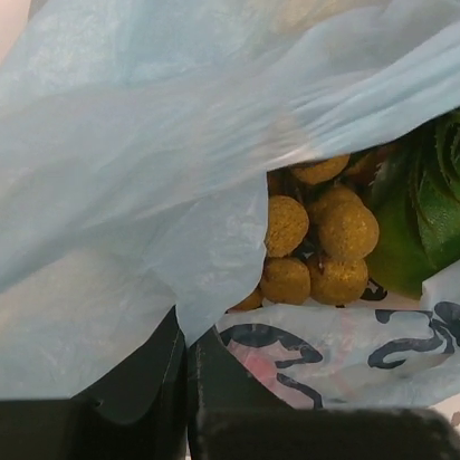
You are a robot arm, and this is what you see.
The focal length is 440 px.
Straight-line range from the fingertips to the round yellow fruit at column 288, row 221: 5.2 centimetres.
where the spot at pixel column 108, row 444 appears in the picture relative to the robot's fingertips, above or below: Below.
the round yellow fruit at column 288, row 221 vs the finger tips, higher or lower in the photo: Higher.
